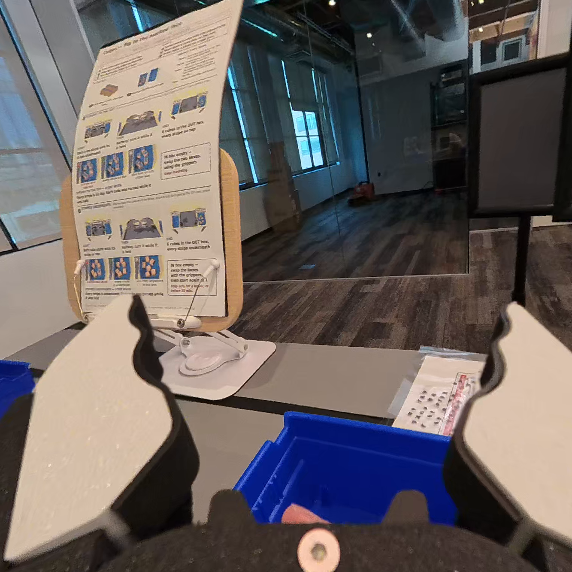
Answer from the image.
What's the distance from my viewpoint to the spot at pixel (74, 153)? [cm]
58.8
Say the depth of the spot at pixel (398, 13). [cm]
511.4
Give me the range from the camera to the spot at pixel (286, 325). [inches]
94.4
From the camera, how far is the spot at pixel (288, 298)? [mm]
2913
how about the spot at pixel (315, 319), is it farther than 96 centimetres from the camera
Yes
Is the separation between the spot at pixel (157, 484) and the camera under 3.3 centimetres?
No
